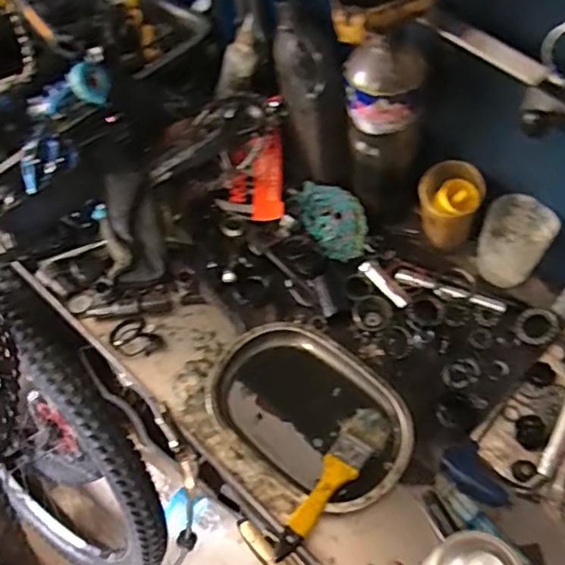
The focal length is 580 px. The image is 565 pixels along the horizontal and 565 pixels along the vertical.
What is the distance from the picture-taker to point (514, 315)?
64.6cm

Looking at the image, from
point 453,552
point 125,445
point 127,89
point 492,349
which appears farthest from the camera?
point 125,445

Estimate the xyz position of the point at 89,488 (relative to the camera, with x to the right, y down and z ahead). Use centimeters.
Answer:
(-46.0, 49.1, 137.3)

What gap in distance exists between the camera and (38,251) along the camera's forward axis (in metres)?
0.74

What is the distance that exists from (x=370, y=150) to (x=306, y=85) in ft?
0.32

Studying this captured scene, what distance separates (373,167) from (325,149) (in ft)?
0.20

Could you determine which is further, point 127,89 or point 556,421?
point 127,89

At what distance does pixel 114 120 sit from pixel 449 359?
21.33 inches

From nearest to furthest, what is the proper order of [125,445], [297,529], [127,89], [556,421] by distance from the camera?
[297,529], [556,421], [127,89], [125,445]

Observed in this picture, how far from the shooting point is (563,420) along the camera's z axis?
0.58 metres

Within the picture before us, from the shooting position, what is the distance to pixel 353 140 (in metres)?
0.66

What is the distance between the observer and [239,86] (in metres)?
0.81

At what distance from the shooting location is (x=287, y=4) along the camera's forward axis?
0.68m

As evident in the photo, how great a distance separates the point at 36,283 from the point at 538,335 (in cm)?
58.2

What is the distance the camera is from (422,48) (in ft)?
1.85

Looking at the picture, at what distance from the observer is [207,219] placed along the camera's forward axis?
752 millimetres

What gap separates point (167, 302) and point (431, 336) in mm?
314

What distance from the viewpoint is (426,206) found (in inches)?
25.87

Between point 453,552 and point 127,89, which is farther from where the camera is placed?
point 127,89

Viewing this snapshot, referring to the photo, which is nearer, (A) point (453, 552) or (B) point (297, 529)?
(A) point (453, 552)

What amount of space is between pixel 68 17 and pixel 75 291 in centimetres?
29.2

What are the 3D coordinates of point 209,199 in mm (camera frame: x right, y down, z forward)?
(-90, -103, 750)

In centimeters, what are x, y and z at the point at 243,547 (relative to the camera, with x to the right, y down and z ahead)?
(-9.2, 62.1, 131.7)
